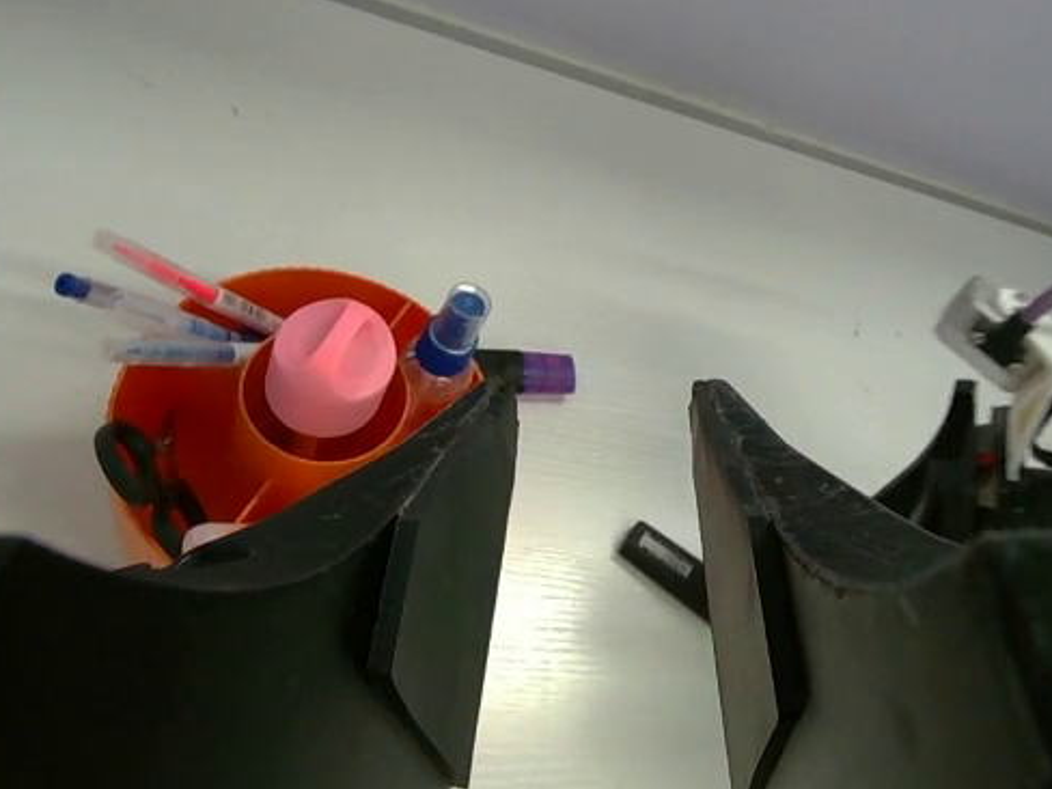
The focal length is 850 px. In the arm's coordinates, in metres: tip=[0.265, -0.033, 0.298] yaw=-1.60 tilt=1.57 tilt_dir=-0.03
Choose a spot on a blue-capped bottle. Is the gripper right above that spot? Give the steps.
Blue-capped bottle: pixel (438, 369)
Spot straight below the gripper: (340, 731)
Gap right in the picture ≈ -0.002 m
Gap up in the picture ≈ 0.114 m
Picture right, in the arm's axes = (cos(yaw), sin(yaw)) = (cos(-1.60), sin(-1.60)) = (-0.029, -1.000)
Picture up, in the arm's axes = (-sin(yaw), cos(yaw)) = (1.000, -0.029)
Move = gap right * picture right + gap up * picture up = -0.002 * (-0.029, -1.000) + 0.114 * (1.000, -0.029) = (0.114, -0.001) m
New position = tip + move = (0.265, -0.033) + (0.114, -0.001) = (0.379, -0.034) m
Distance to move = sqrt(0.114^2 + (-0.001)^2) = 0.114 m
Lined up (within 0.02 m)? 0.114 >= 0.02, so no
